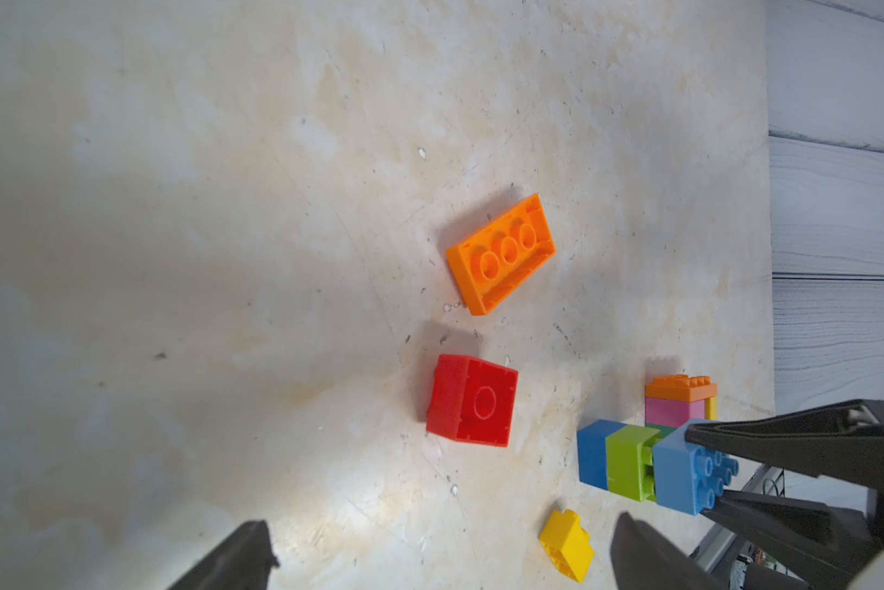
The orange brick at 495,259: offset from the fingertips, in the hand frame?
Answer: 1.1 inches right, then 1.5 inches up, then 4.0 inches forward
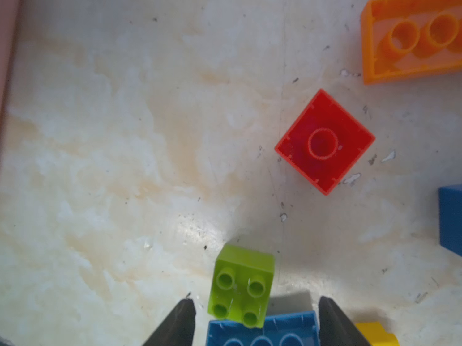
The blue brick at 287,339: offset from the fingertips, in the hand frame?
Answer: 0.6 inches right, then 1.2 inches down, then 0.1 inches forward
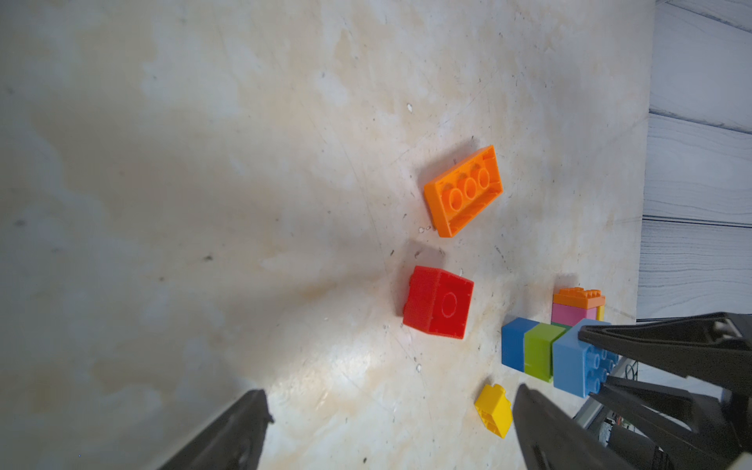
The orange brick at 460,193: offset from the fingertips, in the hand frame?
Answer: 1.8 inches right, then 1.8 inches up, then 3.6 inches forward
